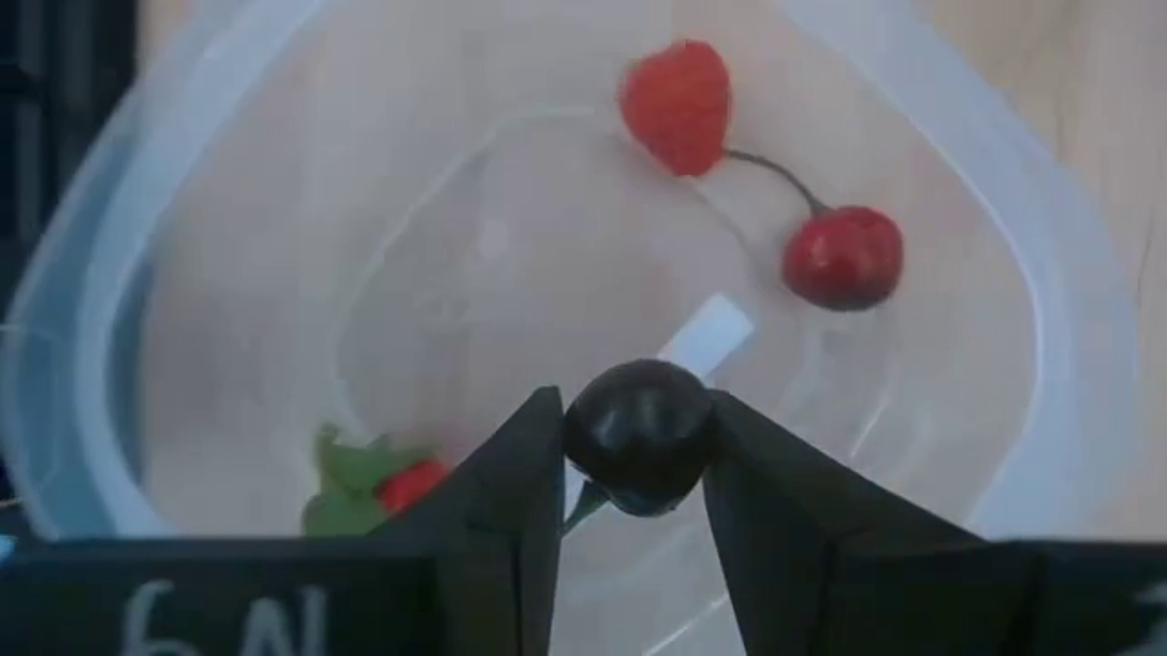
Question: Would the red cherry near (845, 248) be too wide to fit between fingers spread 1 centimetre apart? (yes/no)
Answer: yes

Question: Is the strawberry near (675, 92) narrow enough relative to a 1 centimetre gripper opening? (yes/no)
Answer: no

Question: Does the red cherry need to be pushed right or left to be horizontally centred in the photo?
Answer: left

Question: To put the red cherry at the strawberry near (675, 92), which way in the frame must it move? Answer with up or down.
Answer: up

